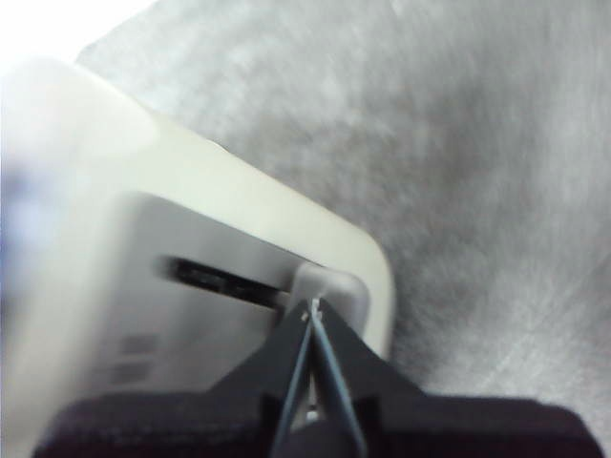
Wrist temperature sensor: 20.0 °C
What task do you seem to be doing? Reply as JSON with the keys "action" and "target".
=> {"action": "operate", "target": "sliding lever on appliance"}
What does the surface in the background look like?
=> It has a mottled, cloudy grey pattern.
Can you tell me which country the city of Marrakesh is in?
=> Marrakesh is in Morocco.
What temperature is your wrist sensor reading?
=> My wrist sensor is reading 20.0 °C.
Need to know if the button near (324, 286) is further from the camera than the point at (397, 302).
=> no
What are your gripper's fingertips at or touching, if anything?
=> A small grey lever or knob
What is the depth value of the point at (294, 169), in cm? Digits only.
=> 31.3
